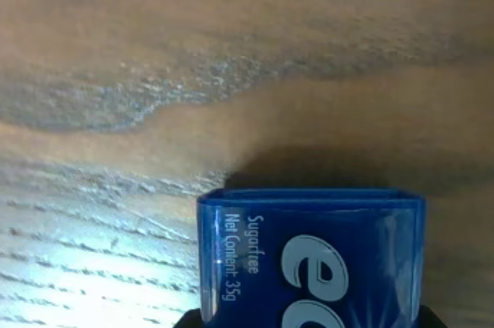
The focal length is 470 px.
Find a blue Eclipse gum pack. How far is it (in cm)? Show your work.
Pixel: (313, 251)
Edges: (202, 312), (416, 312)
Size in pixels = 416 - 202 = 214 px
True size: about 3.5 cm
Distance = focal length * true size / size in pixels = 470 * 3.5 / 214 = 7.7 cm
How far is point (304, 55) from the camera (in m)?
0.095
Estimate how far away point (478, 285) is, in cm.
9.8
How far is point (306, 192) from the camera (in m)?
0.084
